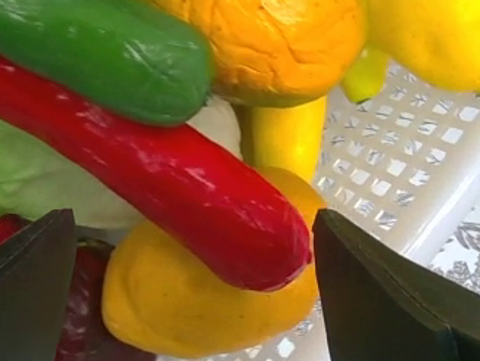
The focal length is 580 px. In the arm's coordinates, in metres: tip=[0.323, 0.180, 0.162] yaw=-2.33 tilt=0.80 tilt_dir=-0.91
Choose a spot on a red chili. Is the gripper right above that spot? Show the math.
Red chili: pixel (173, 173)
Spot straight below the gripper: (186, 214)
Offset right in the picture ≈ -0.003 m
Offset up in the picture ≈ 0.012 m
Picture right, in the arm's axes = (cos(yaw), sin(yaw)) = (cos(-2.33), sin(-2.33)) = (-0.688, -0.725)
Picture up, in the arm's axes = (-sin(yaw), cos(yaw)) = (0.725, -0.688)
Move = offset right × picture right + offset up × picture up = -0.003 × (-0.688, -0.725) + 0.012 × (0.725, -0.688) = (0.011, -0.006) m
New position = tip + move = (0.323, 0.180) + (0.011, -0.006) = (0.334, 0.174) m
Length of the move = √(0.011² + (-0.006)²) = 0.013 m
Lined up (within 0.02 m)? 0.013 < 0.02, so yes
